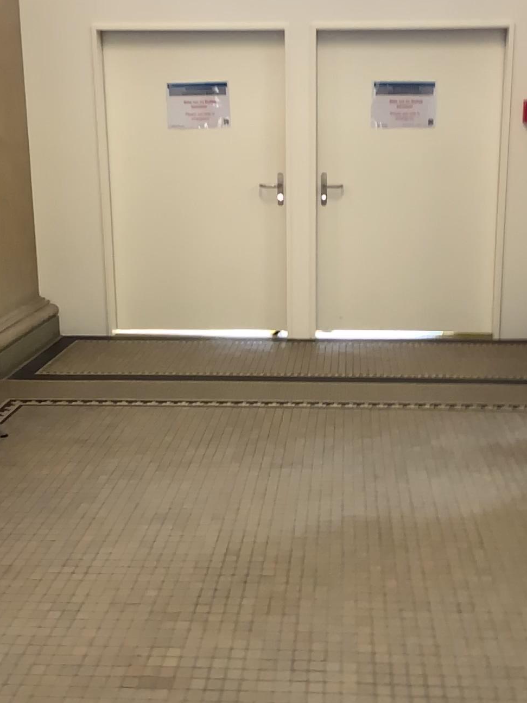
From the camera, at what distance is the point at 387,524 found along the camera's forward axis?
10.2ft

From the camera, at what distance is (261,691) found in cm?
225

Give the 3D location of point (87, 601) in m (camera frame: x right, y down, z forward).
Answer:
(-0.53, 0.75, 2.67)

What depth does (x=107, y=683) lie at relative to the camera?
230cm

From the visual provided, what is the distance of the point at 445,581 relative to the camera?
273 centimetres

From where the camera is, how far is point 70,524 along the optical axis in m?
3.18

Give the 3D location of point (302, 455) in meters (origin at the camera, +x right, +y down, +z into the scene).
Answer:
(0.17, 0.45, 3.79)

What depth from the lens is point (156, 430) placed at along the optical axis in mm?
4125

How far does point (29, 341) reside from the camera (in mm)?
5067

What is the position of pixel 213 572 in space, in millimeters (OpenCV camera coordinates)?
(-159, 706, 2821)

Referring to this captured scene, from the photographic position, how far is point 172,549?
2.98 meters

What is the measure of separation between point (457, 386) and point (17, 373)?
2471 mm

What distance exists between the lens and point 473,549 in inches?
115

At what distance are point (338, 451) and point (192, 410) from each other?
2.99 feet
